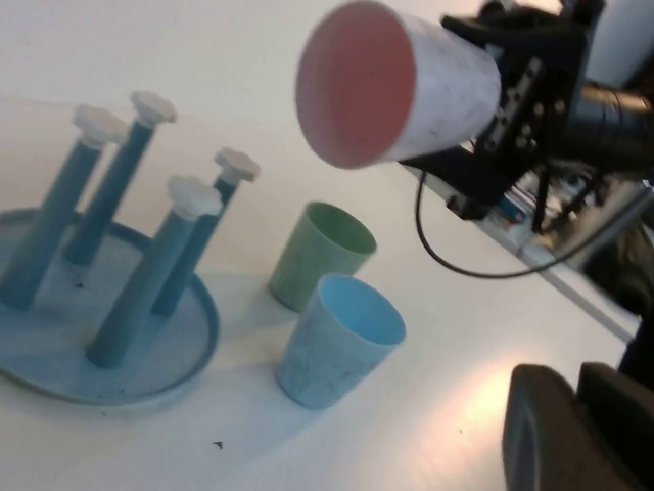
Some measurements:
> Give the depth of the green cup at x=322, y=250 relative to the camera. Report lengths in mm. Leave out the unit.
550
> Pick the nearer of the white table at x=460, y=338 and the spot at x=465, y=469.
spot at x=465, y=469
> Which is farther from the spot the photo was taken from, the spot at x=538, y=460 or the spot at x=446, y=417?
spot at x=446, y=417
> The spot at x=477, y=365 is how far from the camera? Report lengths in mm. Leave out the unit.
715
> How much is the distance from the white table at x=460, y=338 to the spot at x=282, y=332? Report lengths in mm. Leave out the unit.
280
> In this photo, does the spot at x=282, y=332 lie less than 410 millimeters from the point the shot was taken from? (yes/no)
no
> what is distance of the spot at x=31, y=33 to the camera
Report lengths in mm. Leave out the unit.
566
